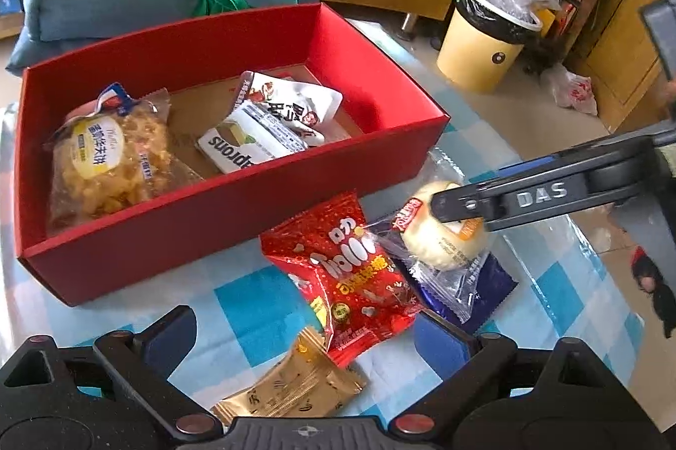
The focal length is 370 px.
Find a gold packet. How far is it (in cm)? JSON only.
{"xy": [293, 384], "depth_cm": 19.0}
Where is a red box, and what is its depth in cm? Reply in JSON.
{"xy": [228, 211], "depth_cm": 19.9}
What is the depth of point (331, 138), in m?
0.281
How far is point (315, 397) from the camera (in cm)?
18.9
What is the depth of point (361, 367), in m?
0.211
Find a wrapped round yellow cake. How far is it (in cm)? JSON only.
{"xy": [442, 235], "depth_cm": 20.7}
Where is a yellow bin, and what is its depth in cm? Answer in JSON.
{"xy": [487, 37], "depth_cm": 76.4}
